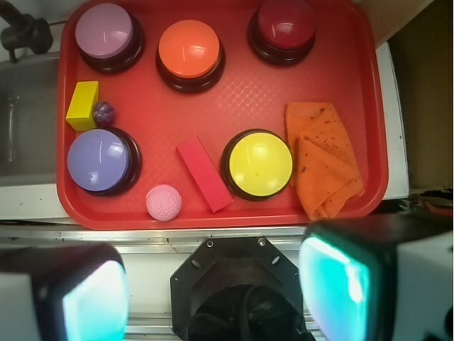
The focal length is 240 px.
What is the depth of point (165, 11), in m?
0.304
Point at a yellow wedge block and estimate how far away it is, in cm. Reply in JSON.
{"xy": [83, 105], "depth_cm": 27.5}
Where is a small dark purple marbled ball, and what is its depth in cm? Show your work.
Position in the image: (103, 111)
Edge pixels: (93, 114), (114, 114)
Span in pixels = 114 − 93 = 21 px
Physical span ≈ 2.4 cm
Distance from the camera = focal length × physical span ÷ span in pixels = 240 × 2.4 ÷ 21 = 27.4 cm
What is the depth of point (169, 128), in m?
0.297
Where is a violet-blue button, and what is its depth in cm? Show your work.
Position in the image: (98, 159)
Edge pixels: (67, 161), (129, 161)
Span in pixels = 129 − 67 = 62 px
Physical span ≈ 7.3 cm
Distance from the camera = focal length × physical span ÷ span in pixels = 240 × 7.3 ÷ 62 = 28.3 cm
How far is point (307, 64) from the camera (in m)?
0.307
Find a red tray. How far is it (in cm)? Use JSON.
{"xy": [234, 106], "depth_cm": 30.1}
